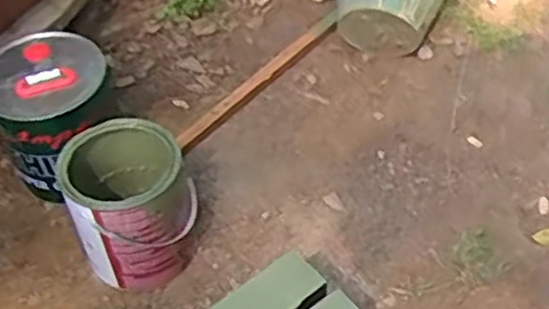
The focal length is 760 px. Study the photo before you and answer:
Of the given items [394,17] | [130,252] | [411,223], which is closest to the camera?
[130,252]

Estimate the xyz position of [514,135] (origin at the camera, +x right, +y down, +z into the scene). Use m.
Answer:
(0.416, -0.033, 1.295)

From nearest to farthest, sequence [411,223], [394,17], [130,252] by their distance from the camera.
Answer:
[130,252], [411,223], [394,17]

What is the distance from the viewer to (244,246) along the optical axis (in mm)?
1161

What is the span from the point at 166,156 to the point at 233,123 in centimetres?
18.7

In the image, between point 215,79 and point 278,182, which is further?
point 215,79

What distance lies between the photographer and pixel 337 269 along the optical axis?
113.2cm

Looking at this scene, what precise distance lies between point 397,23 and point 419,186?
303 mm

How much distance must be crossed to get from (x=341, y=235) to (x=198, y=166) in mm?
278

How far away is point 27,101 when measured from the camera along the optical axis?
1134 mm

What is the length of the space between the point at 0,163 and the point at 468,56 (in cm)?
86.1

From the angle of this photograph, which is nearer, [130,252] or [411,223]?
[130,252]

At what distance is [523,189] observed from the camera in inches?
47.74

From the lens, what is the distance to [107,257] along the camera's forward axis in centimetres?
106.4

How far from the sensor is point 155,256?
42.69 inches

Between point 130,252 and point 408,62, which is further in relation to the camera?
point 408,62

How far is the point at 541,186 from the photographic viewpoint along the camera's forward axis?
1.218m

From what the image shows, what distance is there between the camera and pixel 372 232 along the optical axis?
116.6 centimetres

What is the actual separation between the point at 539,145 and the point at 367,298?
43.1 centimetres

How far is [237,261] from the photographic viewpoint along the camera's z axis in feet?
3.757

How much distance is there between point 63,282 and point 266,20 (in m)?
0.669

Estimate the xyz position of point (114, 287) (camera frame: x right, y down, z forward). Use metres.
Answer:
(-0.233, 0.195, 1.109)

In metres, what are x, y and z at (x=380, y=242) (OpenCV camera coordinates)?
(0.164, 0.136, 1.153)
